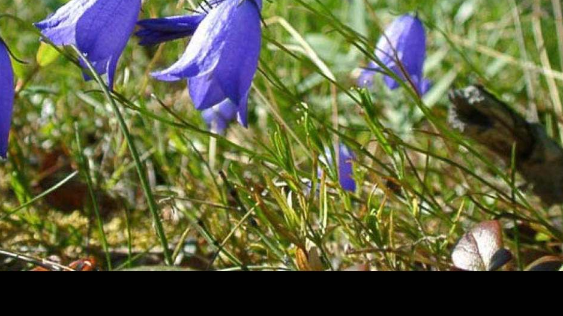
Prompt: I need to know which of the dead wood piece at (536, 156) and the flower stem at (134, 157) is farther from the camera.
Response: The dead wood piece

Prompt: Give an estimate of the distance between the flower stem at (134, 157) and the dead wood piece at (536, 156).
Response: 10.0 cm

